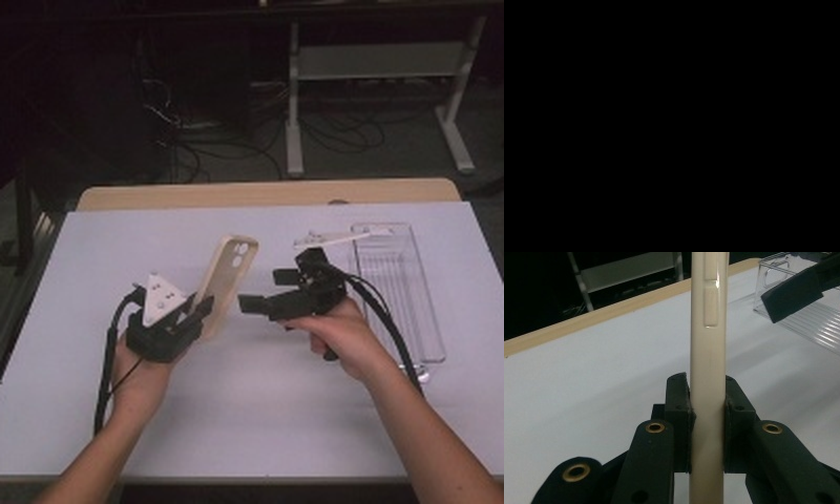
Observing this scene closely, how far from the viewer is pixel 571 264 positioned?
1450 mm

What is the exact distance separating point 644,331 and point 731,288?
19.1cm

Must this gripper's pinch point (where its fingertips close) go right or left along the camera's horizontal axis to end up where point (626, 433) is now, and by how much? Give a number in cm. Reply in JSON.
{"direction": "left", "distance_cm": 5.8}

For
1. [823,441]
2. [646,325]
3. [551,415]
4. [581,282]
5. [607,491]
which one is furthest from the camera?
[581,282]

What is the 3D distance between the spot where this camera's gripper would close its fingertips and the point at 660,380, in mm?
161

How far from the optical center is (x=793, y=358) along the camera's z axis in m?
0.27

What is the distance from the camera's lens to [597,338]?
0.35 meters

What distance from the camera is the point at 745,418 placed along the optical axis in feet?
0.25

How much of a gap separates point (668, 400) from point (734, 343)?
244 millimetres

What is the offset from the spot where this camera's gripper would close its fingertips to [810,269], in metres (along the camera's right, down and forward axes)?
(0.083, -0.084, 0.042)

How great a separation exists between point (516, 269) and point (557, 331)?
1079mm

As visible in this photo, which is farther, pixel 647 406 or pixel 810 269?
pixel 647 406

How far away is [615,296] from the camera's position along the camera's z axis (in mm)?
1824

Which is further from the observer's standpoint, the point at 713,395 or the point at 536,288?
the point at 536,288

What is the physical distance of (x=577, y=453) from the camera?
8.55 inches

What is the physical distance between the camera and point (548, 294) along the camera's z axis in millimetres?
1285

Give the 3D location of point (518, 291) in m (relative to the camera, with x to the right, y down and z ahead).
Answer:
(-0.814, -0.459, 1.225)

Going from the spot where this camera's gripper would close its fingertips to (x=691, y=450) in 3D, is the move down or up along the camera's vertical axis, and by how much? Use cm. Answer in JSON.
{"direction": "down", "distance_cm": 1.9}

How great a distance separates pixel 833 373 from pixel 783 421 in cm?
9.5

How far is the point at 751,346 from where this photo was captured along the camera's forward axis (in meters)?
0.30

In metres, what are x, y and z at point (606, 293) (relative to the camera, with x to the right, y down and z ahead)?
(-0.502, -0.648, 1.760)

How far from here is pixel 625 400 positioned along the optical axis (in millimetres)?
256

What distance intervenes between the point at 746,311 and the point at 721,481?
328 millimetres

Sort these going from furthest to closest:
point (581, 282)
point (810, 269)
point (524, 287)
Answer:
1. point (581, 282)
2. point (524, 287)
3. point (810, 269)

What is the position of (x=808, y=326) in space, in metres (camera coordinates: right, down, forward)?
(0.193, -0.073, 0.313)

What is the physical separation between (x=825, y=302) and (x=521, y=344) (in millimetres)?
492
